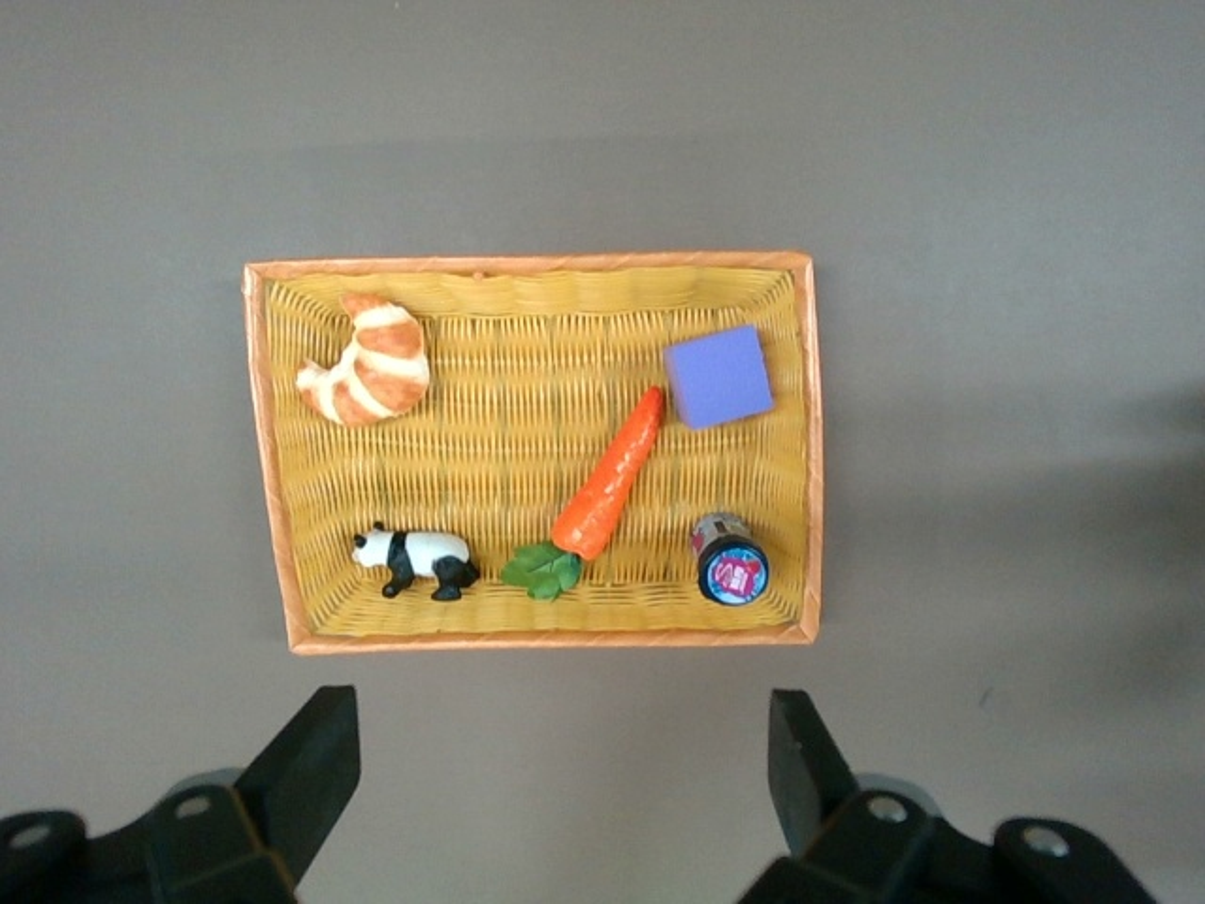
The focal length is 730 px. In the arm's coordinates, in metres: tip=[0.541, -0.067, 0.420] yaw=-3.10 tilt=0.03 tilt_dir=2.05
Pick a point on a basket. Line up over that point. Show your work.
Basket: at (546, 347)
Where the gripper would land: (589, 485)
Offset right in the image: about -0.030 m
Offset up in the image: about 0.104 m
Image right, in the arm's axes = (cos(yaw), sin(yaw)) = (cos(-3.10), sin(-3.10)) = (-0.999, -0.042)
Image up, in the arm's axes = (-sin(yaw), cos(yaw)) = (0.042, -0.999)
Move = offset right * image right + offset up * image up = -0.030 * (-0.999, -0.042) + 0.104 * (0.042, -0.999) = (0.034, -0.103) m
Goal = tip + move = (0.541, -0.067) + (0.034, -0.103) = (0.575, -0.170) m
Length of the move = sqrt(0.034^2 + (-0.103)^2) = 0.108 m
Lined up before moving (within 0.02 m)? 0.108 >= 0.02, so no
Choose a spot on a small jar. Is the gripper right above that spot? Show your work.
Small jar: at (735, 565)
Where the gripper would land: (589, 485)
Offset right in the image: about 0.100 m
Offset up in the image: about -0.050 m
Image right, in the arm's axes = (cos(yaw), sin(yaw)) = (cos(-3.10), sin(-3.10)) = (-0.999, -0.042)
Image up, in the arm's axes = (-sin(yaw), cos(yaw)) = (0.042, -0.999)
Move = offset right * image right + offset up * image up = 0.100 * (-0.999, -0.042) + (-0.050) * (0.042, -0.999) = (-0.102, 0.046) m
Goal = tip + move = (0.541, -0.067) + (-0.102, 0.046) = (0.439, -0.021) m
Length of the move = sqrt((-0.102)^2 + 0.046^2) = 0.112 m
Lined up (within 0.02 m)? 0.112 >= 0.02, so no
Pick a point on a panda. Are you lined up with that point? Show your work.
Panda: at (411, 554)
Where the gripper would land: (589, 485)
Offset right in the image: about -0.136 m
Offset up in the image: about -0.049 m
Image right, in the arm's axes = (cos(yaw), sin(yaw)) = (cos(-3.10), sin(-3.10)) = (-0.999, -0.042)
Image up, in the arm's axes = (-sin(yaw), cos(yaw)) = (0.042, -0.999)
Move = offset right * image right + offset up * image up = -0.136 * (-0.999, -0.042) + (-0.049) * (0.042, -0.999) = (0.134, 0.055) m
Goal = tip + move = (0.541, -0.067) + (0.134, 0.055) = (0.675, -0.012) m
Length of the move = sqrt(0.134^2 + 0.055^2) = 0.145 m
Lined up (within 0.02 m)? 0.145 >= 0.02, so no
